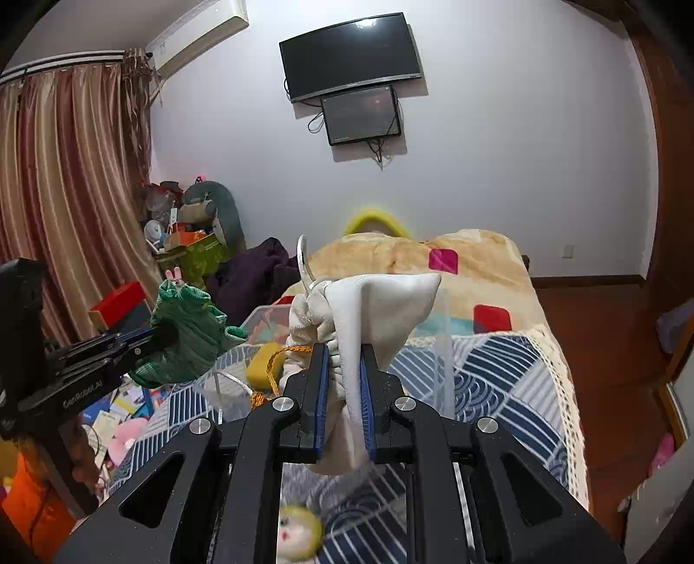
distance from camera to the spot at (521, 184) = 1.15 meters
viewer distance to the spot at (430, 365) = 0.28 meters
d_depth(the spot at (358, 221), the spot at (482, 174)) = 0.31 meters
